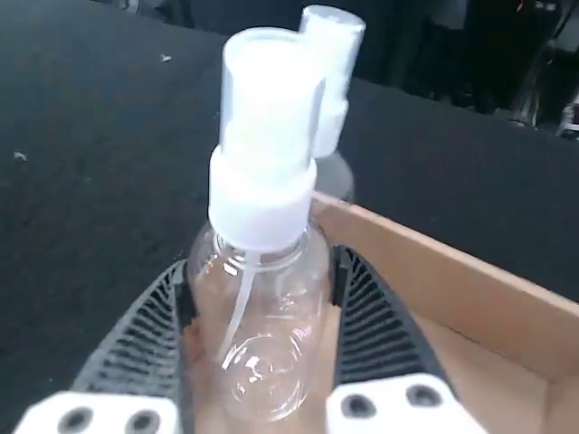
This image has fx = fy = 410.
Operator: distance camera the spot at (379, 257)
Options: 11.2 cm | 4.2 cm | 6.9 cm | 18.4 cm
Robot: 18.4 cm
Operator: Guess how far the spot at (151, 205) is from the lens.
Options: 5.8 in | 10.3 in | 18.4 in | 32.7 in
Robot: 10.3 in
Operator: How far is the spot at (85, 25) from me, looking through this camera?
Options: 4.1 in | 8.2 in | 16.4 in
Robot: 16.4 in
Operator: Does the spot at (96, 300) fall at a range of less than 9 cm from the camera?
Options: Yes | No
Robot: No
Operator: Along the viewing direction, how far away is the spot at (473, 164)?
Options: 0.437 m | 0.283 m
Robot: 0.283 m
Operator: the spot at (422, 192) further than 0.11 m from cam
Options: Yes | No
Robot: Yes
